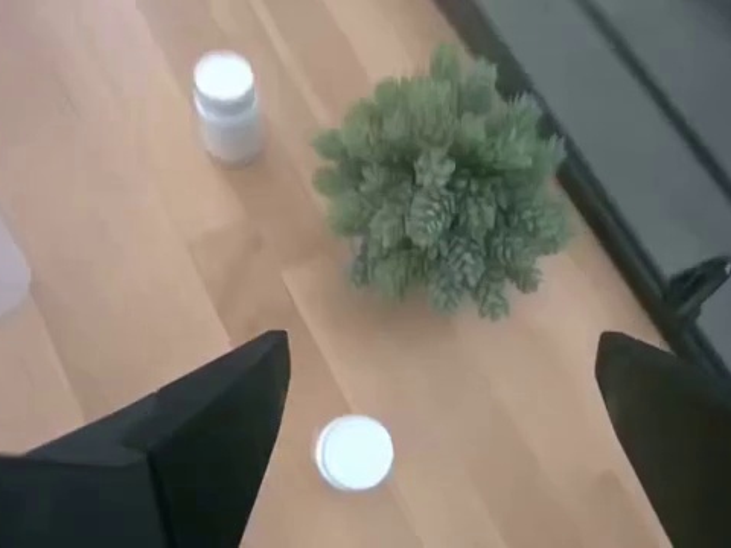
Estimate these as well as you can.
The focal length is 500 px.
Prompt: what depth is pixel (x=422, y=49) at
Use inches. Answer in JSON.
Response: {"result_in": 16.3}

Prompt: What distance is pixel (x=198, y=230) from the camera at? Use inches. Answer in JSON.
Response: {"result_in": 13.2}

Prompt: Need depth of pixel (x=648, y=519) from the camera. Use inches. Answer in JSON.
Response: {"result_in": 12.8}

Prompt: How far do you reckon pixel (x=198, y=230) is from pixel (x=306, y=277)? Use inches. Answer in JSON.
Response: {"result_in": 3.1}

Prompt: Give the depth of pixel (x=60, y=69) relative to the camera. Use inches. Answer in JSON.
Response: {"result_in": 13.9}

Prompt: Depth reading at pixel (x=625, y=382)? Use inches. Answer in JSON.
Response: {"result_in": 3.6}

